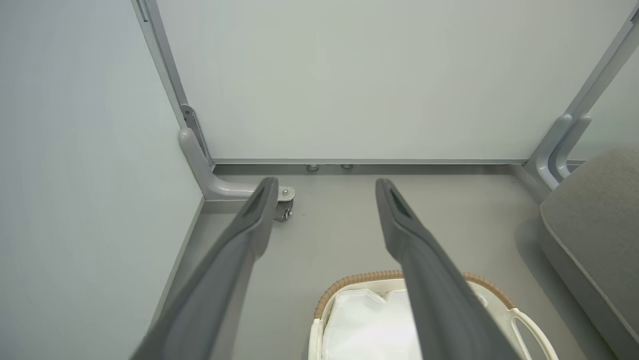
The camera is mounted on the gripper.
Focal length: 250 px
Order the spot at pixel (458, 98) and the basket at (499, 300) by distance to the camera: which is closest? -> The basket at (499, 300)
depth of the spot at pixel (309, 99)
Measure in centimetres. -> 55.7 centimetres
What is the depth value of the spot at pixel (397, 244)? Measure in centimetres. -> 8.2 centimetres
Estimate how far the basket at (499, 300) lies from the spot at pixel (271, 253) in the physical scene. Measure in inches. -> 16.8 inches
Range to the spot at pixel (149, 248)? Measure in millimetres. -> 365 millimetres
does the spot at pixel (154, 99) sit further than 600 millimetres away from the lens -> No
